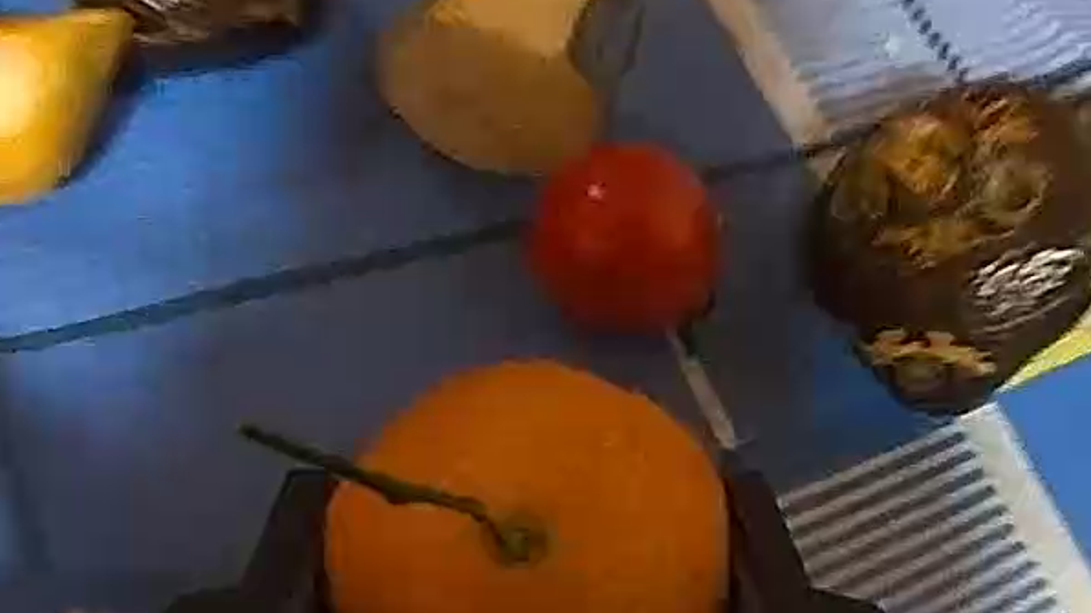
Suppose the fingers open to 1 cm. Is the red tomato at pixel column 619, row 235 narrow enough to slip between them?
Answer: no
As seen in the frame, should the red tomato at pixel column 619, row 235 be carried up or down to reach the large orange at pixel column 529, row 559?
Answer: down
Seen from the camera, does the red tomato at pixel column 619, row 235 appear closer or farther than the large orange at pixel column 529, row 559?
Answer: farther
